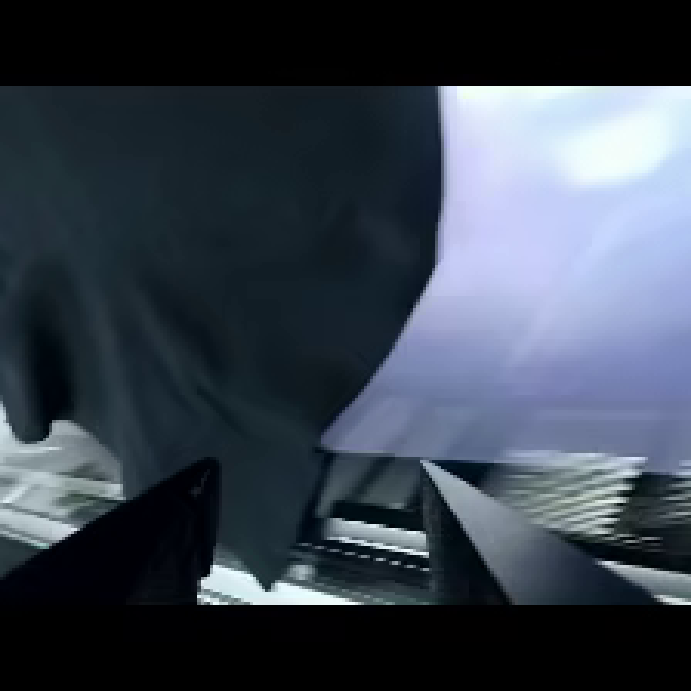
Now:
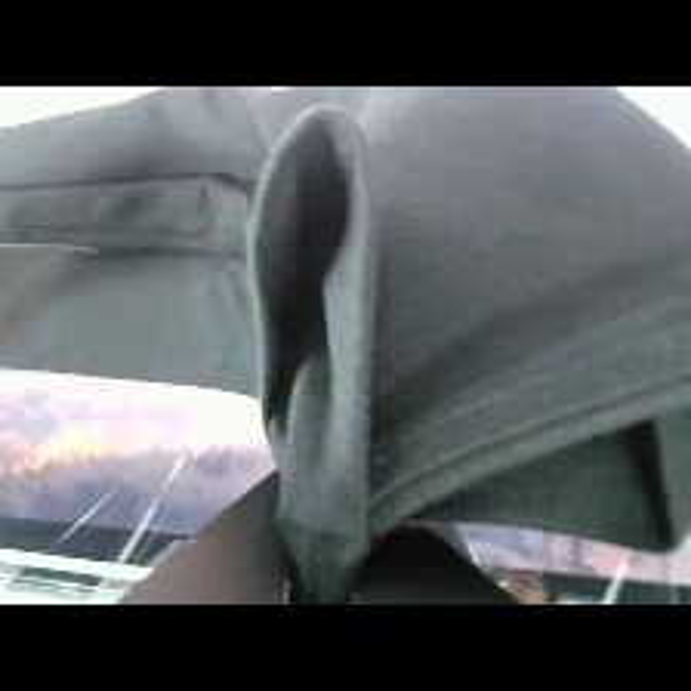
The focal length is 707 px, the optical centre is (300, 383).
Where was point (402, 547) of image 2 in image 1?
on the gripper
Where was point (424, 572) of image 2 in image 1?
on the gripper
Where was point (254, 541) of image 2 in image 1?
on the gripper
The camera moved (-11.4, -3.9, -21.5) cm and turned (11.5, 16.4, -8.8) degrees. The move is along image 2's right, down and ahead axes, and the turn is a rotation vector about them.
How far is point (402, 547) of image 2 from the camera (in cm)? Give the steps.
Match in image 1: it moves with the camera, so can't triangulate
Depth ≈ 11.7 cm
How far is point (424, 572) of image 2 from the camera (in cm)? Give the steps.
Match in image 1: it moves with the camera, so can't triangulate
Depth ≈ 10.7 cm
